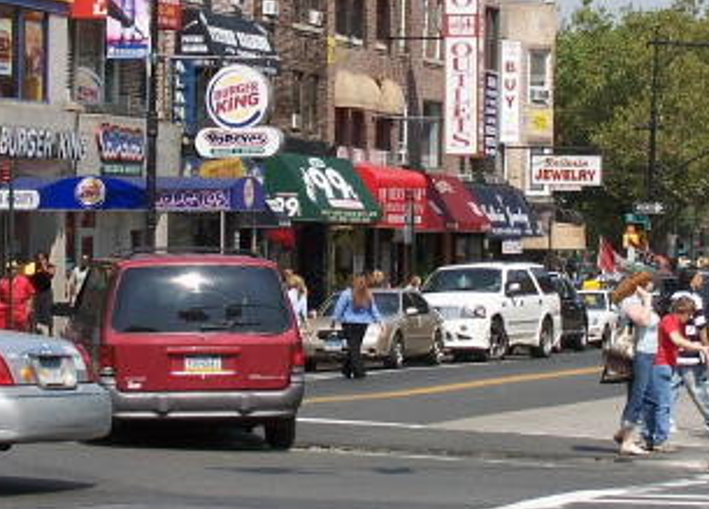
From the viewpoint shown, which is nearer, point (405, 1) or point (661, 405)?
point (661, 405)

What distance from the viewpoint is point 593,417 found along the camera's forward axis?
28248mm

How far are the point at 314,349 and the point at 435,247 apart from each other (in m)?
27.3

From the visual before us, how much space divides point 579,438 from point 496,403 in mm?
6172

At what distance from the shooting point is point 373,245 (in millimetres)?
63046

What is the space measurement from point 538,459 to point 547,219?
56813mm

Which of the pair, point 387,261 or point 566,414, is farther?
point 387,261

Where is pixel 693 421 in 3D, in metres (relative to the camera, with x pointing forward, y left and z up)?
(27.24, -3.92, -1.93)

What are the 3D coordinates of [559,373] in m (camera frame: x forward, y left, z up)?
(40.35, -3.50, -2.03)

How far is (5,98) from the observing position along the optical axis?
45.0 meters

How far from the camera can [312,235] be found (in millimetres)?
59199

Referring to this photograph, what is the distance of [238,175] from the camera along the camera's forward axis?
5049 cm

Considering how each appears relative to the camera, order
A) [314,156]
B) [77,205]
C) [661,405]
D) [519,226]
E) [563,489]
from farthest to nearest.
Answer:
[519,226] > [314,156] > [77,205] > [661,405] > [563,489]

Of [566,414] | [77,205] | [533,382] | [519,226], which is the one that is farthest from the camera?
[519,226]

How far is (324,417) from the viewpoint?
27.5 metres

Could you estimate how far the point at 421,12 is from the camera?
68312mm

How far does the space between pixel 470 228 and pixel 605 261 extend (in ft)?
28.0

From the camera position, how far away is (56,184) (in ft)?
144

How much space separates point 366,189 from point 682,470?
121 feet

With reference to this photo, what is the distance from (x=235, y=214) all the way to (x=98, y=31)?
6220 millimetres

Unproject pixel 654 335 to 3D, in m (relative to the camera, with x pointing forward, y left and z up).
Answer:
(21.99, -2.80, -0.76)

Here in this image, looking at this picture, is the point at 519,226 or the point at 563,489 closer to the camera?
the point at 563,489

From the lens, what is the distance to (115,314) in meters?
21.9
